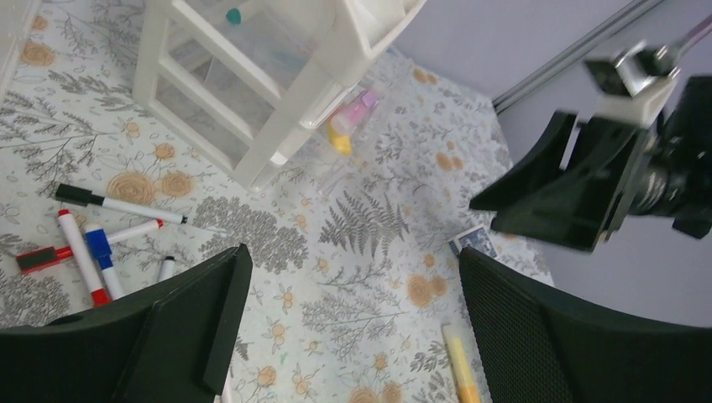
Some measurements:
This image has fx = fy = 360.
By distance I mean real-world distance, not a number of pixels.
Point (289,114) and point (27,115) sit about 23.7 cm from each other.
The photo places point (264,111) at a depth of 32.8 cm.
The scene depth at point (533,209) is 28.4 cm.
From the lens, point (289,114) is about 31.3 cm away.
